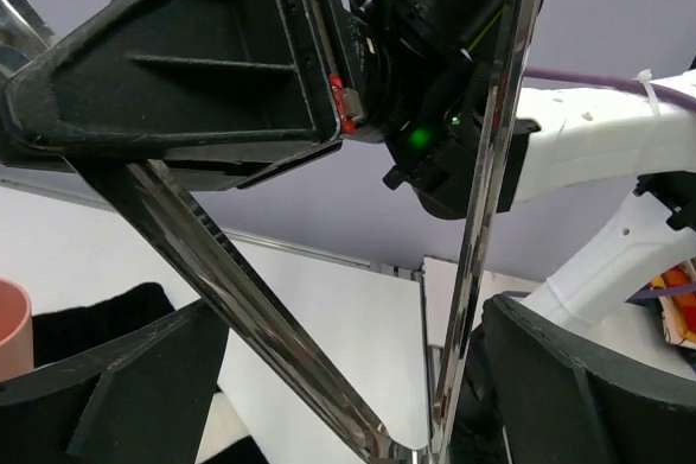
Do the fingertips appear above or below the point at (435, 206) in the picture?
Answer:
below
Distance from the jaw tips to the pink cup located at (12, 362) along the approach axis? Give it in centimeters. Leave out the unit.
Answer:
8.4
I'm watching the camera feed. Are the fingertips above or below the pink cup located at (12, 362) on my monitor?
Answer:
above
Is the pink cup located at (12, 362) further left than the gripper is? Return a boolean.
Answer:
true
